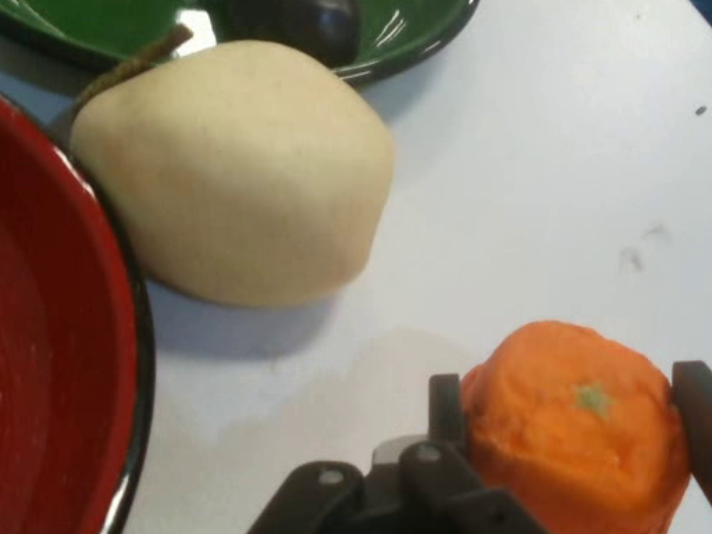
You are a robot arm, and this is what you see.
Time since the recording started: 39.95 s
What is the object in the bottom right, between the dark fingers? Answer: It is an orange fruit that looks like a mandarin, with a small green spot on it.
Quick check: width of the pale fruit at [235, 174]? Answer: It measures about 0.088 metres.
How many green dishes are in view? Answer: There is one green dish.
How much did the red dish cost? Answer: Can't tell from the photo.
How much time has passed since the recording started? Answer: 39.95 s have passed since the recording started.
